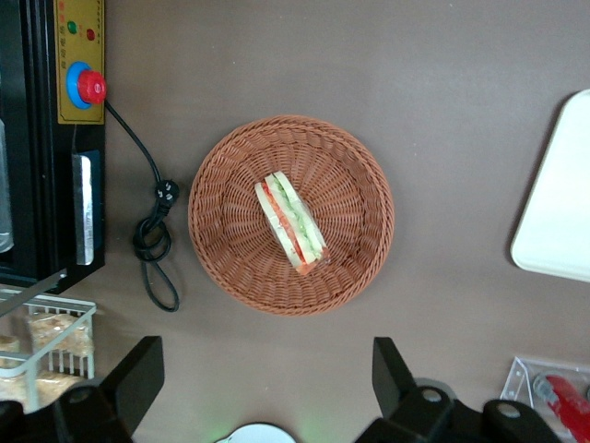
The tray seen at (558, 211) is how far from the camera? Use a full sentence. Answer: The depth of the tray seen at (558, 211) is 528 mm.
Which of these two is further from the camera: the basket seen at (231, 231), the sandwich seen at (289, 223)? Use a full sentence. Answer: For the basket seen at (231, 231) versus the sandwich seen at (289, 223), the deeper object is the basket.
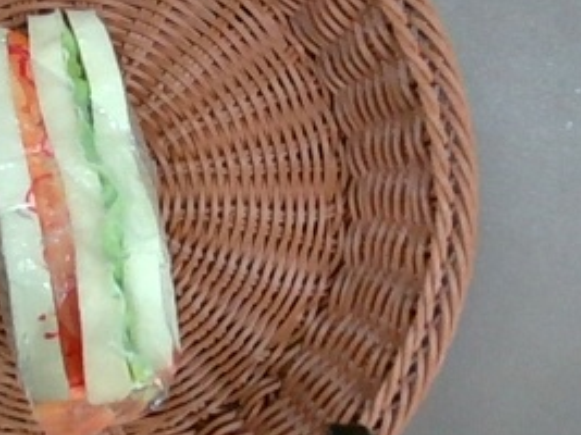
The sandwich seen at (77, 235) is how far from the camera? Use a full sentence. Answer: The depth of the sandwich seen at (77, 235) is 245 mm.
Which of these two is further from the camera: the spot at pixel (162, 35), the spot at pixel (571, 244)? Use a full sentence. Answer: For the spot at pixel (162, 35) versus the spot at pixel (571, 244), the deeper object is the spot at pixel (571, 244).
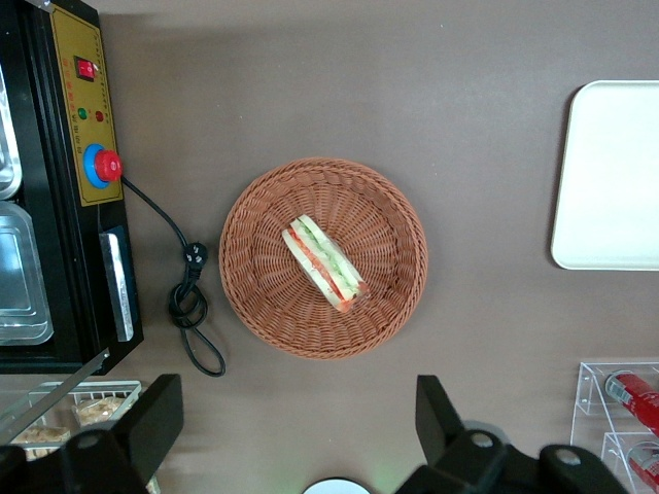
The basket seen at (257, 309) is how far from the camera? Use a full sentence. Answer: The depth of the basket seen at (257, 309) is 600 mm.
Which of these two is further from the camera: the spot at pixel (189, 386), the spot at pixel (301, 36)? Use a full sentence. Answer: For the spot at pixel (189, 386) versus the spot at pixel (301, 36), the deeper object is the spot at pixel (189, 386).
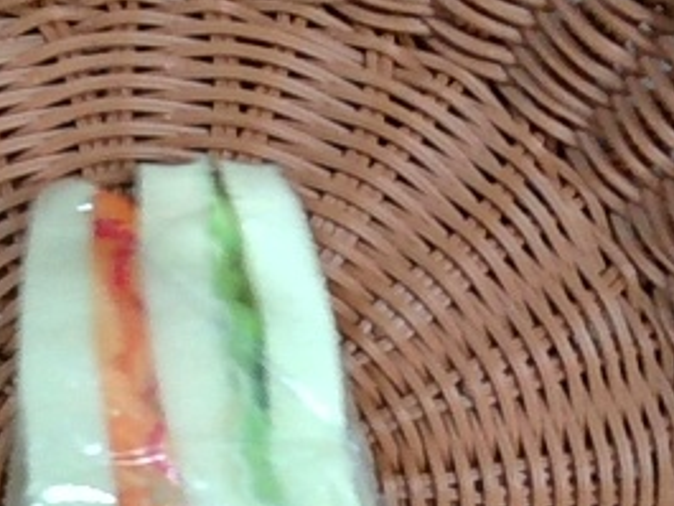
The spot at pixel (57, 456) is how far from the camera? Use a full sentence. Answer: The depth of the spot at pixel (57, 456) is 135 mm.
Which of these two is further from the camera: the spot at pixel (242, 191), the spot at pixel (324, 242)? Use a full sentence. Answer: For the spot at pixel (242, 191) versus the spot at pixel (324, 242), the deeper object is the spot at pixel (324, 242).
